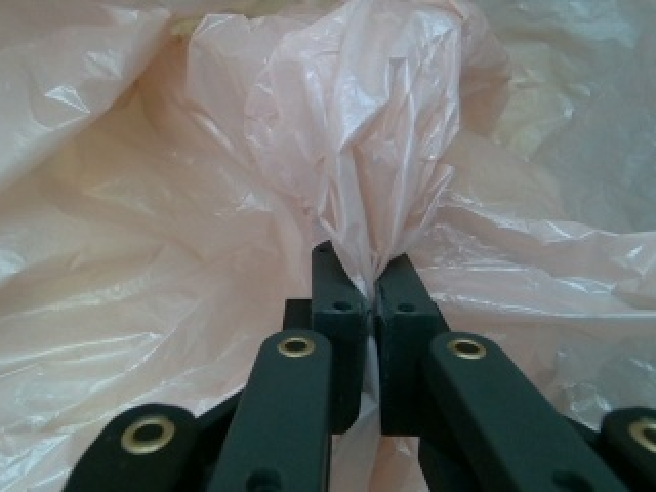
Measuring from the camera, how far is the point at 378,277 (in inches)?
3.77

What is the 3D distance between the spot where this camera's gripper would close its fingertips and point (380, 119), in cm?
3.7

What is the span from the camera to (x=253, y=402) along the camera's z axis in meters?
0.061

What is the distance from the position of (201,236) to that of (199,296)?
0.028 meters

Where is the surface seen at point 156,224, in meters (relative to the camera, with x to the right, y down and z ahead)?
(-0.081, -0.010, 0.208)

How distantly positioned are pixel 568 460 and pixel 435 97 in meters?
0.081

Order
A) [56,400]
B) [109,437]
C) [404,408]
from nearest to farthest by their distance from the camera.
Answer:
1. [109,437]
2. [404,408]
3. [56,400]

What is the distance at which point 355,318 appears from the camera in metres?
0.082

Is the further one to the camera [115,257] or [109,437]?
[115,257]

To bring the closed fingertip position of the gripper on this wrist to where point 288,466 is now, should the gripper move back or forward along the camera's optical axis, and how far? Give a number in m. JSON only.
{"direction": "back", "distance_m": 0.062}

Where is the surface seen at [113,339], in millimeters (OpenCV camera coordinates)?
(-93, 40, 190)

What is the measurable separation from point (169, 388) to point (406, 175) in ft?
0.462

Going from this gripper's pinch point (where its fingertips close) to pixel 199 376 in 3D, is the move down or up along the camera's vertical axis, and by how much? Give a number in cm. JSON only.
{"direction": "down", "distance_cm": 4.9}

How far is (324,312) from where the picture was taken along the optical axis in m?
0.082

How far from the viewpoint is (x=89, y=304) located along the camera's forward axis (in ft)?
0.642

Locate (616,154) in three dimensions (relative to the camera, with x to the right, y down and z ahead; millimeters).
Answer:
(155, -49, 243)

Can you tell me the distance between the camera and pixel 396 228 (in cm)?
9.9

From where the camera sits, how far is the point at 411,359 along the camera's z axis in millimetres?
82

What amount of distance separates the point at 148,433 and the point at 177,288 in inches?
5.76

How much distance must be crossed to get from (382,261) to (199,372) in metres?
0.122

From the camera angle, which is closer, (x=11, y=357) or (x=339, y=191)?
(x=339, y=191)

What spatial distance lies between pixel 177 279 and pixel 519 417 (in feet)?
0.560

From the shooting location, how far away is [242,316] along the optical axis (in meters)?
0.197

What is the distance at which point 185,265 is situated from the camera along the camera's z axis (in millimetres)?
204

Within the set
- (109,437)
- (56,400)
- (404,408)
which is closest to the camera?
(109,437)

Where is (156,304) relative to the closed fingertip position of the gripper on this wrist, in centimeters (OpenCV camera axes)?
(-8.2, 2.0, 8.4)

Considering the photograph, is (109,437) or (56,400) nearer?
(109,437)
